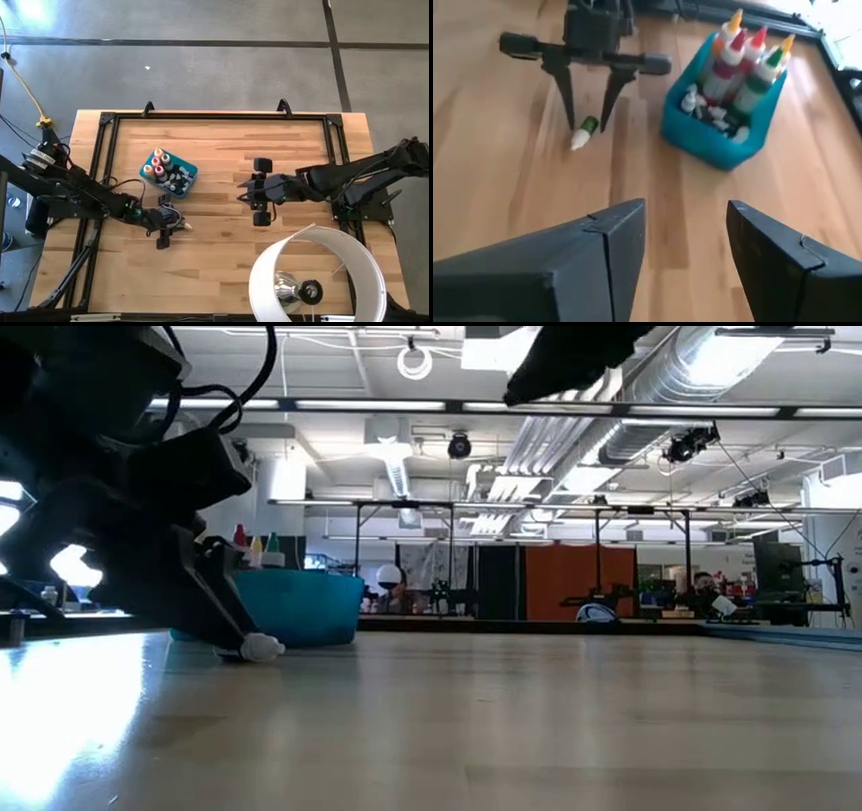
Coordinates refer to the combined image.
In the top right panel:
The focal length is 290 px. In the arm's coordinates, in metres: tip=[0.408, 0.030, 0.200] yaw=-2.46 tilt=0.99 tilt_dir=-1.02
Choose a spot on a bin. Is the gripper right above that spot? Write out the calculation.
Bin: pixel (715, 142)
Where the gripper would land: (632, 305)
Gap right in the image: about 0.081 m
Gap up in the image: about 0.167 m
Image right, in the arm's axes = (cos(yaw), sin(yaw)) = (cos(-2.46), sin(-2.46)) = (-0.777, -0.630)
Image up, in the arm's axes = (-sin(yaw), cos(yaw)) = (0.630, -0.777)
Move = gap right * image right + gap up * image up = 0.081 * (-0.777, -0.630) + 0.167 * (0.630, -0.777) = (0.042, -0.181) m
Goal = tip + move = (0.408, 0.030) + (0.042, -0.181) = (0.450, -0.151) m
Length of the move = sqrt(0.042^2 + (-0.181)^2) = 0.186 m
Lined up (within 0.02 m)? 0.186 >= 0.02, so no
